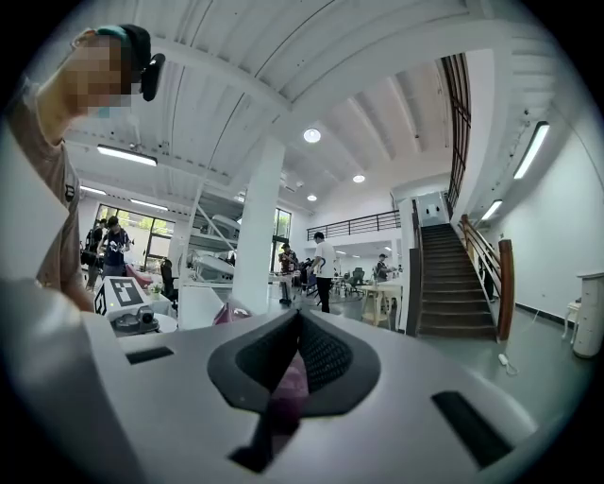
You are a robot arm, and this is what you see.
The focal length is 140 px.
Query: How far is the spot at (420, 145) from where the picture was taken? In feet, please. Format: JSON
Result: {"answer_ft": 14.8}
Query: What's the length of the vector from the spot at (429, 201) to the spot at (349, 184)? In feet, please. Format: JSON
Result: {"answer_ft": 14.1}
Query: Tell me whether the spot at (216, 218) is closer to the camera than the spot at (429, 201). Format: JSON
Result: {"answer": true}
